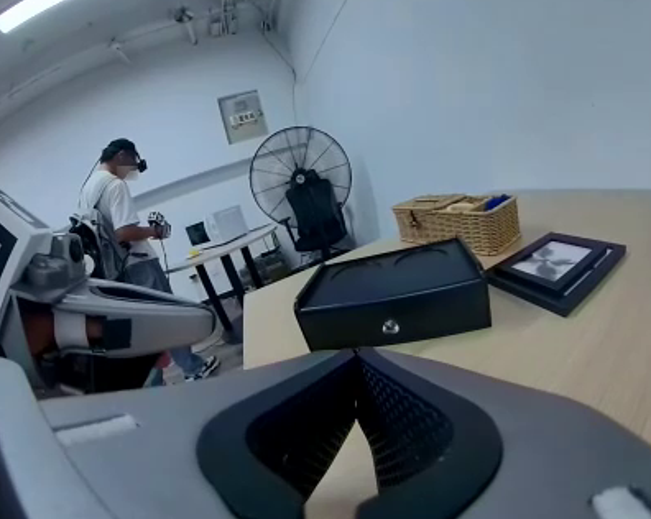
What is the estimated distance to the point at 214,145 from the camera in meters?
2.595

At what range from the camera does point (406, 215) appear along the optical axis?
600mm

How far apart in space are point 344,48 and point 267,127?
60.90 inches

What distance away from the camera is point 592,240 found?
27.2cm

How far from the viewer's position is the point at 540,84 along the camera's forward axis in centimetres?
49.2

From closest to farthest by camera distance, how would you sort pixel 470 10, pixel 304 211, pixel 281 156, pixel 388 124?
pixel 470 10 → pixel 388 124 → pixel 281 156 → pixel 304 211

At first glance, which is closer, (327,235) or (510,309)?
(510,309)

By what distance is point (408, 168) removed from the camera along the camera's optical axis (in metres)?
1.388

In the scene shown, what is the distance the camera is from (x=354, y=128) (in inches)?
70.89

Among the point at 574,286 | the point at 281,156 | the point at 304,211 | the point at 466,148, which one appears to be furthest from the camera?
the point at 304,211

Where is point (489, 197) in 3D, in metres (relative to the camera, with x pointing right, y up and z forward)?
(0.364, 0.133, 0.467)

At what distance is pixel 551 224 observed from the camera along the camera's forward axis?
0.413 meters

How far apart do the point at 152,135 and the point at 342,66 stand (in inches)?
88.27

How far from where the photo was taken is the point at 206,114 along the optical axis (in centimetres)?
247.5

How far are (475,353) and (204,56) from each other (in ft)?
11.816

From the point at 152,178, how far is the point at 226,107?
1.162 m

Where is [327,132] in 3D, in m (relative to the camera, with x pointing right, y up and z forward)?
(0.000, 1.289, 2.316)

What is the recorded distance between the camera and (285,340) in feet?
1.321

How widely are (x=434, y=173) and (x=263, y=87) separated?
99.62 inches

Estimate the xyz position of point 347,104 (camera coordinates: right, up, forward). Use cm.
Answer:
(14.9, 123.1, 173.1)

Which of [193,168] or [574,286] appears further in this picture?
[193,168]

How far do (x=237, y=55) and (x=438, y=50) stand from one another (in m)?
2.727

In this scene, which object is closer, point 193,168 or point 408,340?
point 408,340
